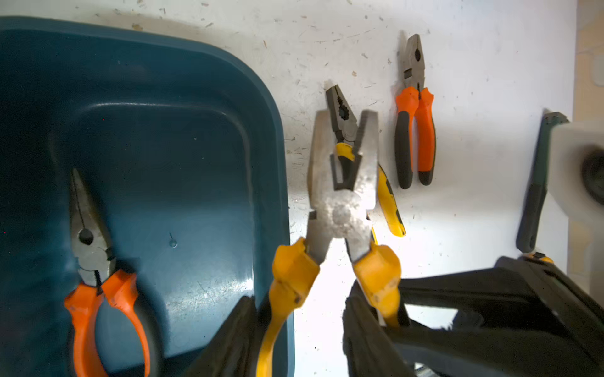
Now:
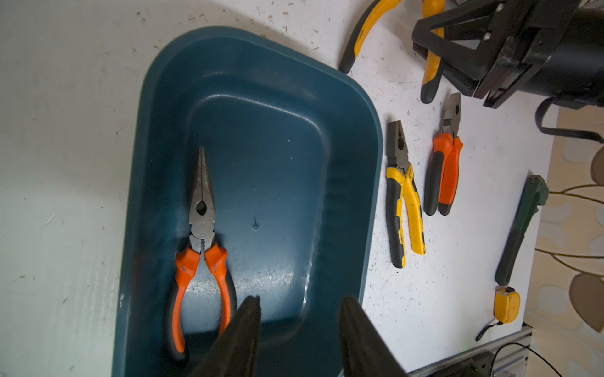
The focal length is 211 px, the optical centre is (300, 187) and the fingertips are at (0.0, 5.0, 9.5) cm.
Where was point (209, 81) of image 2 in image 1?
[64, 93]
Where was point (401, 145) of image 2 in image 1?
[346, 114]
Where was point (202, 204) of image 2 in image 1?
[86, 232]
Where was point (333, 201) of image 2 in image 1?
[260, 197]
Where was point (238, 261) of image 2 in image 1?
[159, 285]
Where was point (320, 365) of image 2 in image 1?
out of view
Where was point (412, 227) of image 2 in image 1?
[385, 206]
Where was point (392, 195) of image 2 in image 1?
[347, 175]
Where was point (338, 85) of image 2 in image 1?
[207, 60]
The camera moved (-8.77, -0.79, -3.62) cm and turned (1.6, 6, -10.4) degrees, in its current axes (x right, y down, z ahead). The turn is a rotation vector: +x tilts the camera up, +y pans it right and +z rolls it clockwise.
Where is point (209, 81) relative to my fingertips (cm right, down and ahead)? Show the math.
Match in image 1: (64, 93)
Lens distortion: small
Without the rotation = (64, 93) rotated by (-1.6, -6, 10.4) degrees = (36, 41)
Shift in x = 36 - 209 = -173 px
Pixels from centre = 36 - 300 = -264 px
Depth = (focal length * move right - pixels from centre * move ahead) / shift = (211 * (-8.77) - (-264) * (-3.62)) / (-173) = (-1850.47 - 955.68) / (-173) = -2806.15 / (-173) = 16.2 cm
Right of the camera: about -7.0 cm
Down from the camera: about -7.6 cm
Offset = (right, down, depth) - fingertips = (-7.0, -7.6, 16.2) - (0.0, 5.0, 9.5) = (-7.0, -12.6, 6.7) cm
Between the fingers? no
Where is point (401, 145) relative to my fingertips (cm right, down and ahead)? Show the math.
Match in image 1: (346, 114)
Lens distortion: small
Without the rotation = (346, 114) rotated by (-1.6, -6, 10.4) degrees = (335, 129)
Shift in x = 335 - 401 = -66 px
Pixels from centre = 335 - 300 = 35 px
Depth = (focal length * move right - pixels from centre * move ahead) / shift = (211 * (-8.77) - 35 * (-3.62)) / (-66) = (-1850.47 - (-126.7)) / (-66) = -1723.77 / (-66) = 26.1 cm
Right of the camera: about 12.5 cm
Down from the camera: about -4.9 cm
Offset = (right, down, depth) - fingertips = (12.5, -4.9, 26.1) - (0.0, 5.0, 9.5) = (12.5, -9.9, 16.6) cm
Between the fingers? no
